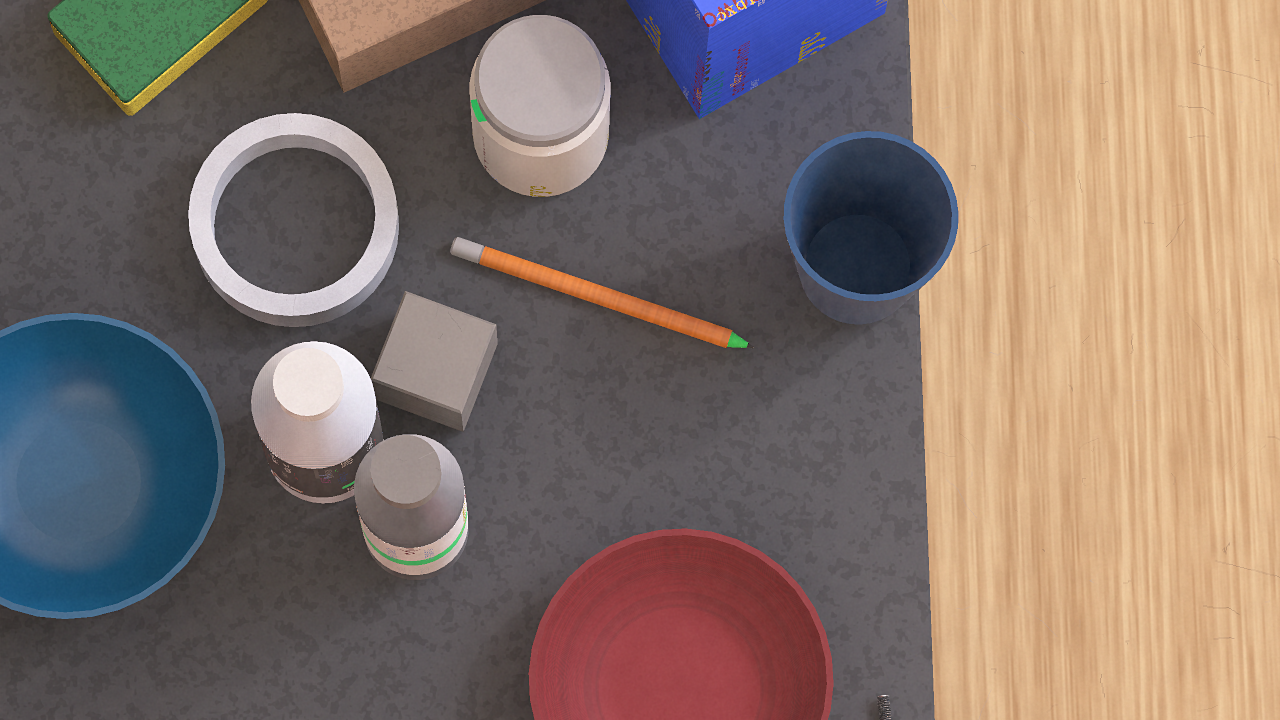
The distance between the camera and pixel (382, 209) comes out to 2.16 m.
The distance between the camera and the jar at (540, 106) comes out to 2.09 m.
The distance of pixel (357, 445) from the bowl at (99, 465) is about 0.15 m.
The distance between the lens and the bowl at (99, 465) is 2.15 m.
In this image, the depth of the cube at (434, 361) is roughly 2.12 m.
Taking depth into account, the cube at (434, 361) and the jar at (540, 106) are 0.13 m apart.
